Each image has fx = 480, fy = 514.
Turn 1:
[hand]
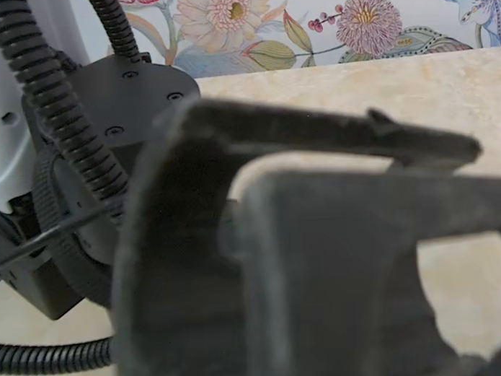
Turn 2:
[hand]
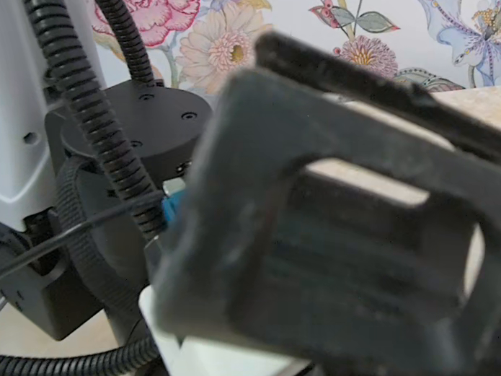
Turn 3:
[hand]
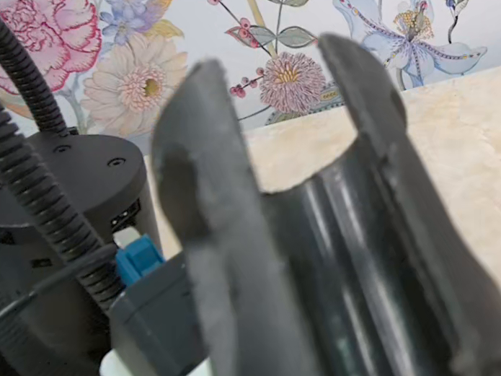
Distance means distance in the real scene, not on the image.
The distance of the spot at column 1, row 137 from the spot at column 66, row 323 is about 6.0 centimetres.
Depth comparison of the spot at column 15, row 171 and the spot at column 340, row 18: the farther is the spot at column 340, row 18.
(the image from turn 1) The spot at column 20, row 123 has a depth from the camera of 23.6 centimetres.
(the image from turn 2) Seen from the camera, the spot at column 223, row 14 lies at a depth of 66.8 centimetres.
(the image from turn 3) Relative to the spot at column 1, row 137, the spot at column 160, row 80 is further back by 51.7 centimetres.
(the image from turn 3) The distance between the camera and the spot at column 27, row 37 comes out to 66.0 centimetres.
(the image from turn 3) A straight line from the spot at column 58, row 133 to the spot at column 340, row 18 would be 47.0 centimetres long.
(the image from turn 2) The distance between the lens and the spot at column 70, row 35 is 17.4 centimetres.
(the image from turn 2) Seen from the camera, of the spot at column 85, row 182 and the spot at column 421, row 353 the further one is the spot at column 85, row 182.
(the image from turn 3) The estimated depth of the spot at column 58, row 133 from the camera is 24.5 centimetres.
